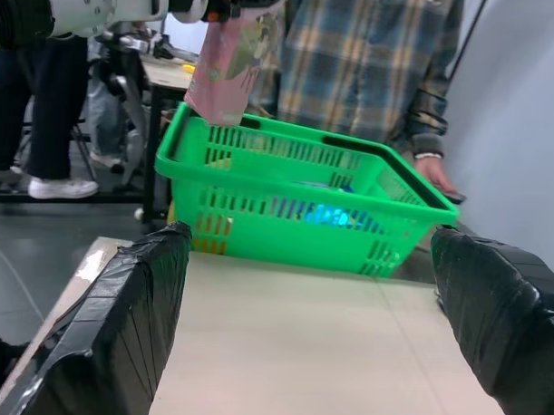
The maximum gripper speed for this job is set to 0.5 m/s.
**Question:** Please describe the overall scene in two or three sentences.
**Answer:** A green plastic basket with slotted sides stands on a pale surface, with a pink package held above it by a robotic arm. Two dark, wrapped gripper fingers frame the view at the lower left and right. A person in a plaid shirt stands behind the basket, and other people's legs are visible in the background at the left.

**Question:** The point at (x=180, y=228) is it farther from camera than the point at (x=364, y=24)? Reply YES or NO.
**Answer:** NO.

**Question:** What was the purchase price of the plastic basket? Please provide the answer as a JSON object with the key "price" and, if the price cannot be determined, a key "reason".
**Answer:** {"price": null, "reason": "The purchase price cannot be determined from the photo."}

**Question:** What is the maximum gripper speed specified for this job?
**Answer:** 0.5 m/s.

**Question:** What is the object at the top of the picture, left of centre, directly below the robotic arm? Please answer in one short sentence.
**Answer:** It is a pink package with a printed design.

